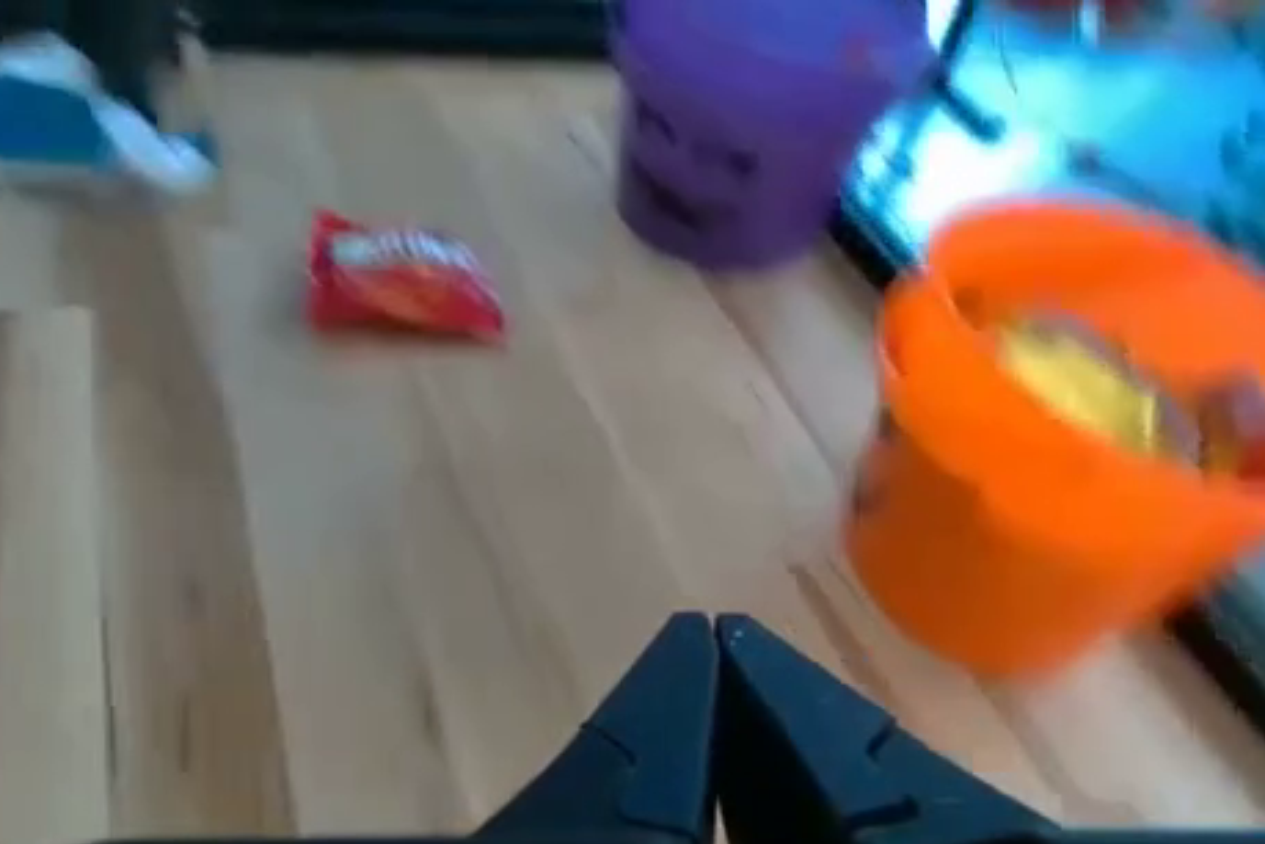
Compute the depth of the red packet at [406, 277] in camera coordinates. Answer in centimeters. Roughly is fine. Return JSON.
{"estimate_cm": 37}
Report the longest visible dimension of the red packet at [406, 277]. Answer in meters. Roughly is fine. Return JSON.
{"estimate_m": 0.07}
